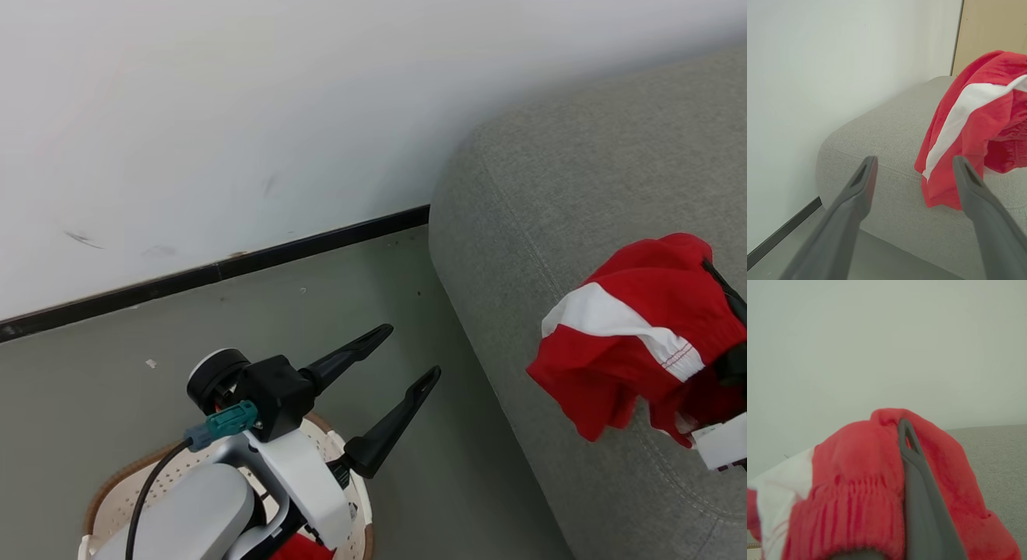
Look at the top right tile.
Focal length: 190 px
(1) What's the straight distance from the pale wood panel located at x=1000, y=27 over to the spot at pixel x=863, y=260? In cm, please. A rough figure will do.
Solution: about 165 cm
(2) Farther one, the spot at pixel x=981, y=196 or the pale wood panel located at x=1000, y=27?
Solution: the pale wood panel located at x=1000, y=27
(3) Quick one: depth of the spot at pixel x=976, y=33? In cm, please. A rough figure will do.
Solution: about 136 cm
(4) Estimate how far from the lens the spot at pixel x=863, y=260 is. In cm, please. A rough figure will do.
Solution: about 57 cm
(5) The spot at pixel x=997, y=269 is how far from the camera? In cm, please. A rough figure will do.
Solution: about 6 cm
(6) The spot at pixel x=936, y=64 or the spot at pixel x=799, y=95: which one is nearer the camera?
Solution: the spot at pixel x=799, y=95
